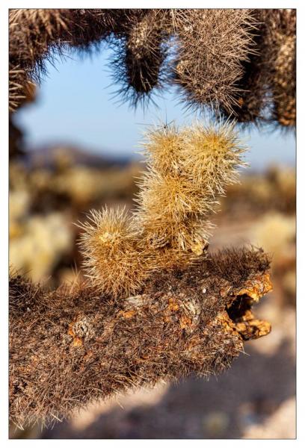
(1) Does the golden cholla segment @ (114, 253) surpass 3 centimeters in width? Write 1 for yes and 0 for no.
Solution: 1
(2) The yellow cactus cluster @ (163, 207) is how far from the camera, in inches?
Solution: 18.5
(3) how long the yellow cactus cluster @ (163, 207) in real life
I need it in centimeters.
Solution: 16.8
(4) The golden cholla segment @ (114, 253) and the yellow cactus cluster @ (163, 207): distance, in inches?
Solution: 2.1
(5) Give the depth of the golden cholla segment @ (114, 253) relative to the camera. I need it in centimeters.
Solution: 46.4
